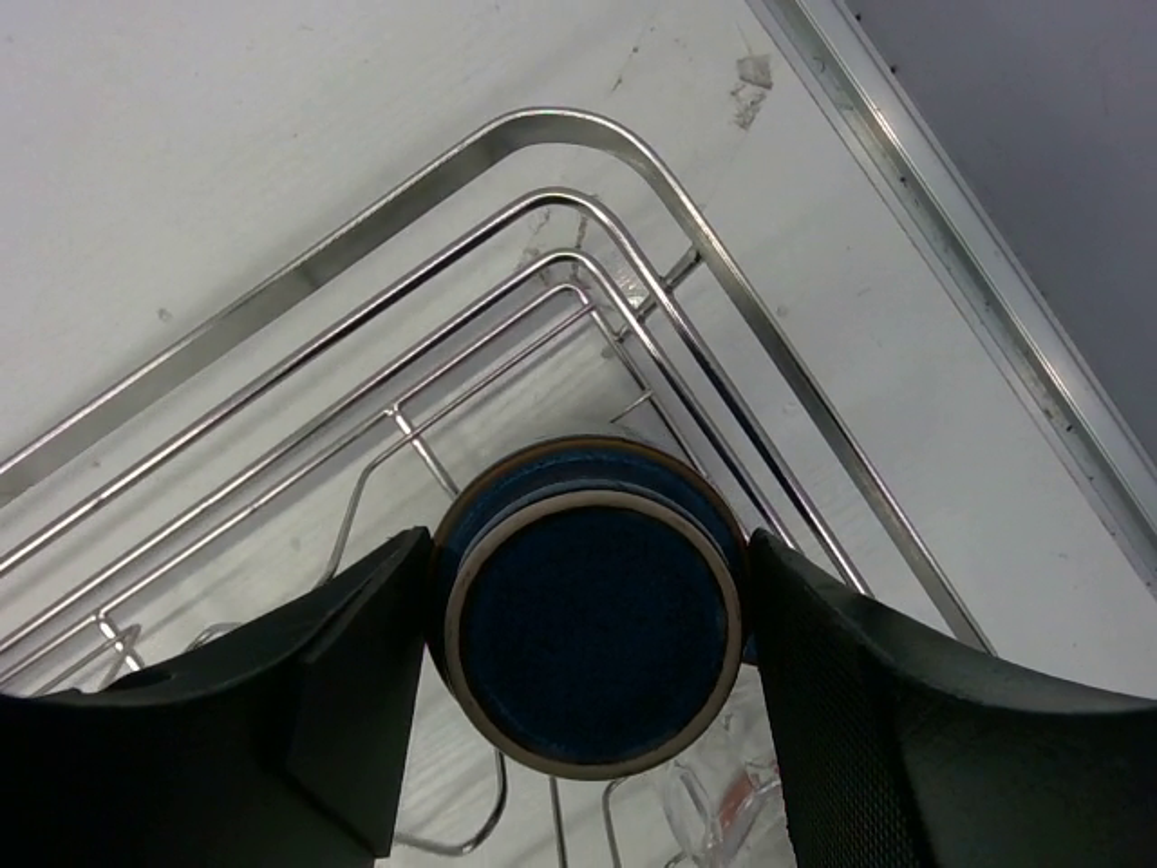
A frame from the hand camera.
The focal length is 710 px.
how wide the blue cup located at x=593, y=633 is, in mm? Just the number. 56
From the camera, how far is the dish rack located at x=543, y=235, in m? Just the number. 0.224
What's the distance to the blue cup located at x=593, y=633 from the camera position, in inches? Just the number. 4.7
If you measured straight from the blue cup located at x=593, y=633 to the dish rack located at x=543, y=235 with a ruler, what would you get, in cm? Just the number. 14.3
